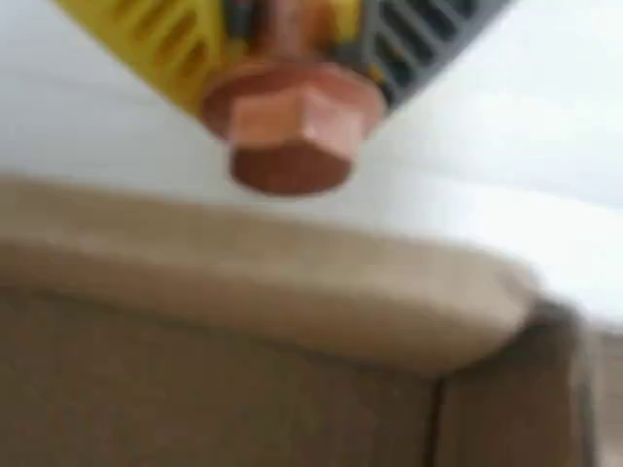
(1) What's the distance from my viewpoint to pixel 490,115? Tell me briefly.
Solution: The camera is separated from pixel 490,115 by 12.7 centimetres.
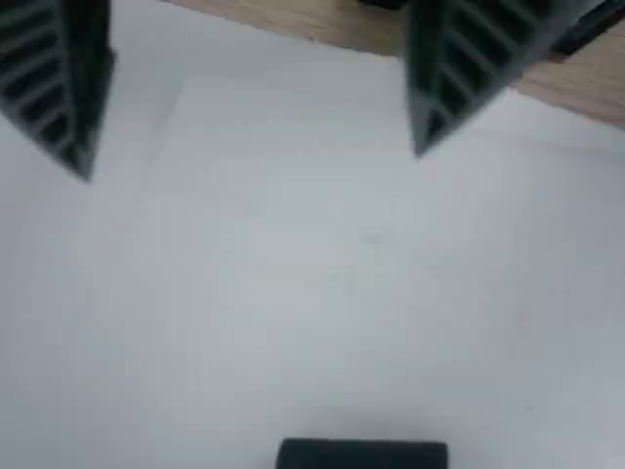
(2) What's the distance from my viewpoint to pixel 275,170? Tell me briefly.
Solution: The camera is separated from pixel 275,170 by 20.8 centimetres.
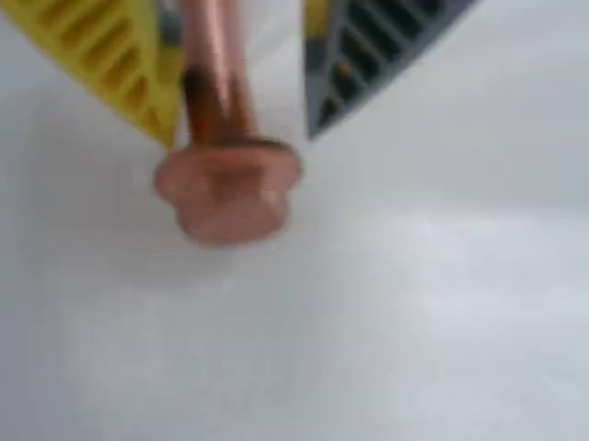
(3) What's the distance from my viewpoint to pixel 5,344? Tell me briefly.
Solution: The camera is separated from pixel 5,344 by 16.9 centimetres.
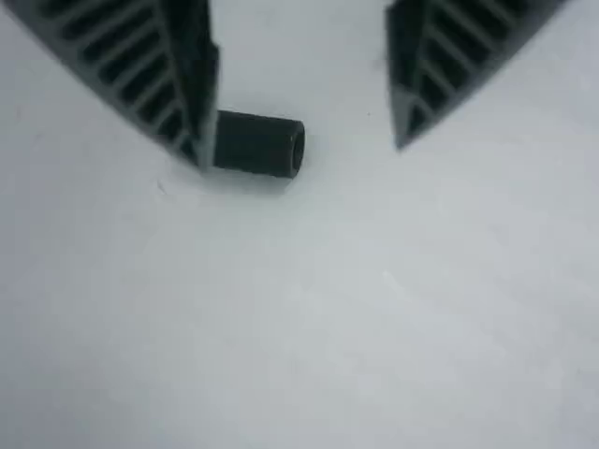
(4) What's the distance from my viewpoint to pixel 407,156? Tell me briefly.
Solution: The camera is separated from pixel 407,156 by 23.7 centimetres.
